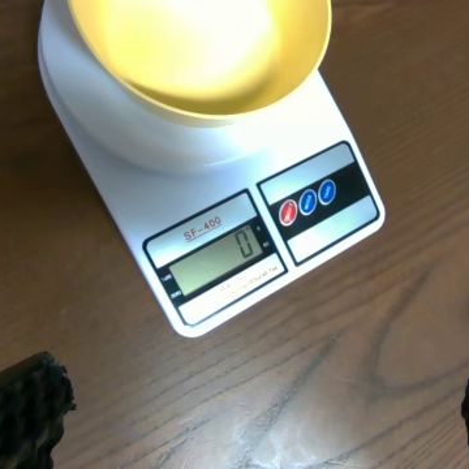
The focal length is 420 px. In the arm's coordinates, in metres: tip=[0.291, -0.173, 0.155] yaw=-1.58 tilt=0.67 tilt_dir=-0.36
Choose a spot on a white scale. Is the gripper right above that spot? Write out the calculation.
White scale: pixel (242, 199)
Where the gripper would land: (197, 336)
Gap right in the picture ≈ 0.021 m
Gap up in the picture ≈ 0.077 m
Picture right, in the arm's axes = (cos(yaw), sin(yaw)) = (cos(-1.58), sin(-1.58)) = (-0.009, -1.000)
Picture up, in the arm's axes = (-sin(yaw), cos(yaw)) = (1.000, -0.009)
Move = gap right × picture right + gap up × picture up = 0.021 × (-0.009, -1.000) + 0.077 × (1.000, -0.009) = (0.077, -0.022) m
New position = tip + move = (0.291, -0.173) + (0.077, -0.022) = (0.368, -0.195) m
Length of the move = √(0.077² + (-0.022)²) = 0.080 m
Lined up (within 0.02 m)? 0.080 ≥ 0.02, so no
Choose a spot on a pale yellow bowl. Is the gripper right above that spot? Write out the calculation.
Pale yellow bowl: pixel (210, 57)
Where the gripper would land: (197, 336)
Gap right in the picture ≈ -0.003 m
Gap up in the picture ≈ 0.148 m
Picture right, in the arm's axes = (cos(yaw), sin(yaw)) = (cos(-1.58), sin(-1.58)) = (-0.009, -1.000)
Picture up, in the arm's axes = (-sin(yaw), cos(yaw)) = (1.000, -0.009)
Move = gap right × picture right + gap up × picture up = -0.003 × (-0.009, -1.000) + 0.148 × (1.000, -0.009) = (0.148, 0.002) m
New position = tip + move = (0.291, -0.173) + (0.148, 0.002) = (0.439, -0.171) m
Length of the move = √(0.148² + 0.002²) = 0.148 m
Lined up (within 0.02 m)? 0.148 ≥ 0.02, so no
